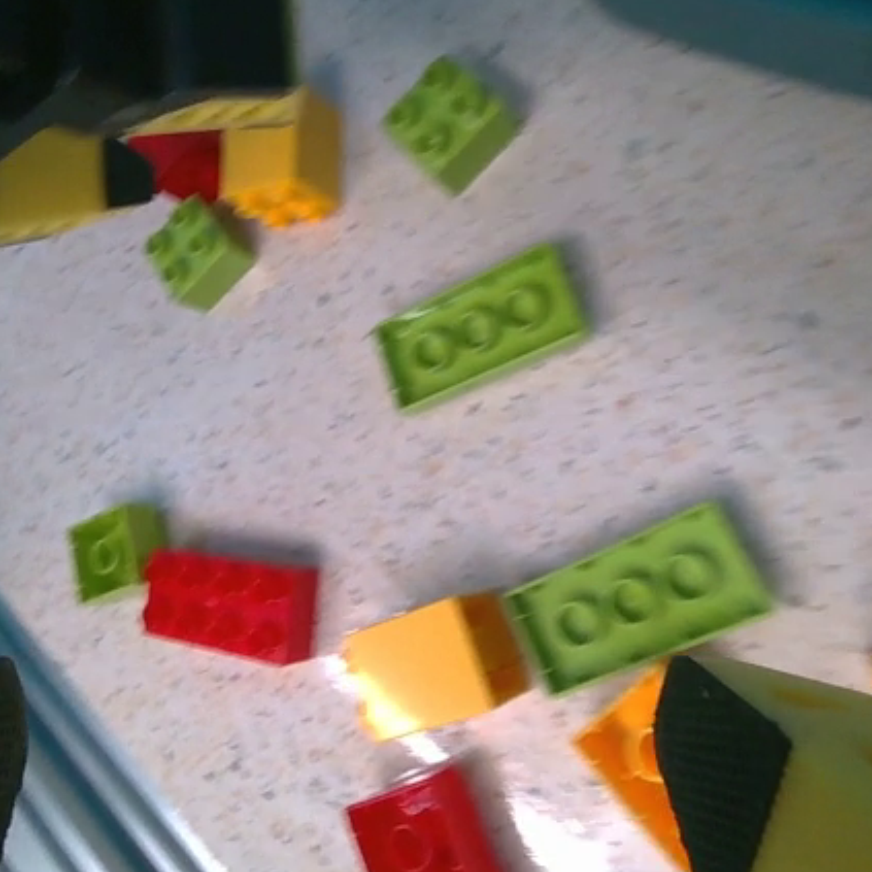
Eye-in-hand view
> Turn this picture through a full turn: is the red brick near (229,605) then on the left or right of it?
left
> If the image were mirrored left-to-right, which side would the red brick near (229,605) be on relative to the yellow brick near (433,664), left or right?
right
